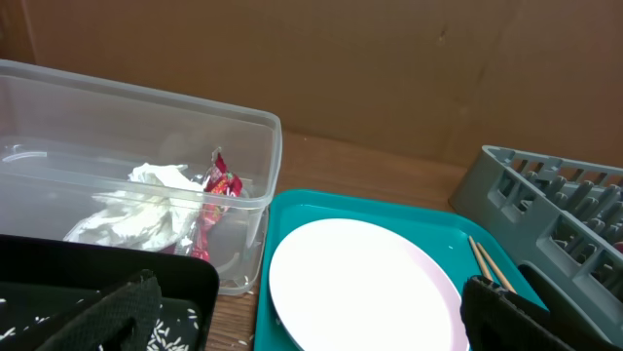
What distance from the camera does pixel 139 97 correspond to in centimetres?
35.9

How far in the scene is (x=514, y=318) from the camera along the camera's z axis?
7.2cm

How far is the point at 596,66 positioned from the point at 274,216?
628mm

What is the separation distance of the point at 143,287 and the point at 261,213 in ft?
0.504

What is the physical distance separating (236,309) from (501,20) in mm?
586

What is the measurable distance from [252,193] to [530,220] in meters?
0.340

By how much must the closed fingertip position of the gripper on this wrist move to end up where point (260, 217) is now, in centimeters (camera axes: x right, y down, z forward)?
(-4.0, -0.2, 15.1)

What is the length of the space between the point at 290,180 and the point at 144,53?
35.5 centimetres

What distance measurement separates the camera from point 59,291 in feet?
0.795

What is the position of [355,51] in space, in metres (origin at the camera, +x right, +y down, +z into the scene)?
(0.074, -0.215, 0.543)

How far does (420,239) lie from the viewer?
1.334 ft

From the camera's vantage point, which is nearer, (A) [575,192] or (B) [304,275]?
(B) [304,275]

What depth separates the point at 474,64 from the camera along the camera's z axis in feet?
1.821

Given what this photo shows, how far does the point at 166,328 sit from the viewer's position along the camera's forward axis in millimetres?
238

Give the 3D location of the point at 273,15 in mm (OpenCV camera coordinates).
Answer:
(-65, -264, 516)

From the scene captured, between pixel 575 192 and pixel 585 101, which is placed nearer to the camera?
pixel 575 192

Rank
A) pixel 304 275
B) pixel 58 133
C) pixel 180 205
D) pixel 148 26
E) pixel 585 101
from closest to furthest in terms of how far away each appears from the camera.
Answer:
pixel 180 205, pixel 304 275, pixel 58 133, pixel 148 26, pixel 585 101

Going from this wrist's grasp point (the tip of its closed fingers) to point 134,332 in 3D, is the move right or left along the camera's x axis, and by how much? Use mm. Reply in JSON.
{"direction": "left", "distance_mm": 46}

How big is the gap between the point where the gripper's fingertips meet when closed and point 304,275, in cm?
21.6

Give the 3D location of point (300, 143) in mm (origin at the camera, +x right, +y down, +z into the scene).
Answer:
(-22, -59, 576)

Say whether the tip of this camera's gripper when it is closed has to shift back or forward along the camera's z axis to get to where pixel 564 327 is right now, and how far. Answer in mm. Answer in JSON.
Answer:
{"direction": "back", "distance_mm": 32}

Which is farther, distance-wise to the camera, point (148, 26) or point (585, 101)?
point (585, 101)

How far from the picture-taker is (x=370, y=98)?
23.06 inches

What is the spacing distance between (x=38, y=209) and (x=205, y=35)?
0.392 metres

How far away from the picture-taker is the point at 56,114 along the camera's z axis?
36.8cm

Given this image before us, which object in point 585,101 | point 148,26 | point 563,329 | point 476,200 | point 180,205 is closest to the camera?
point 563,329

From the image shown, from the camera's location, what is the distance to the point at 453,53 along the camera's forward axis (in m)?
0.544
